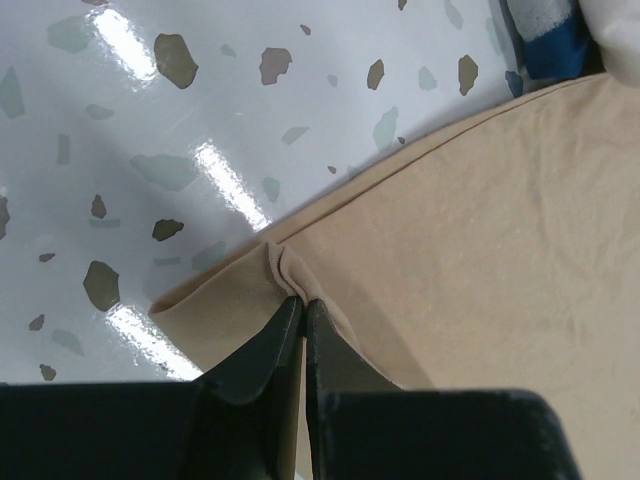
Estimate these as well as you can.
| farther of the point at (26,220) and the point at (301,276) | the point at (301,276) |
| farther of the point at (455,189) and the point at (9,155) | the point at (455,189) |
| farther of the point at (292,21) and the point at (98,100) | the point at (292,21) |
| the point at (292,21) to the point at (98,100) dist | 8 centimeters |
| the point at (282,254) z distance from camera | 18 centimeters |
